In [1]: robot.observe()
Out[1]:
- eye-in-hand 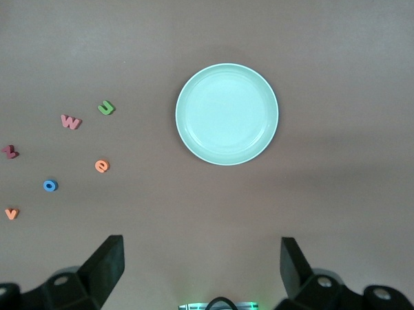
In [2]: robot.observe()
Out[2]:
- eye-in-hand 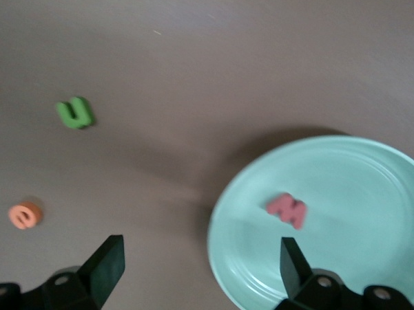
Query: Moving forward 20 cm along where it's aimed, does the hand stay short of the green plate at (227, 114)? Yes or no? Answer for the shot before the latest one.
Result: Yes
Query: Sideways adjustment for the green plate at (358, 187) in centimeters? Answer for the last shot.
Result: right by 13
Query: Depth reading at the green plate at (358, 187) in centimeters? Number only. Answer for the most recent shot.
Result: 23
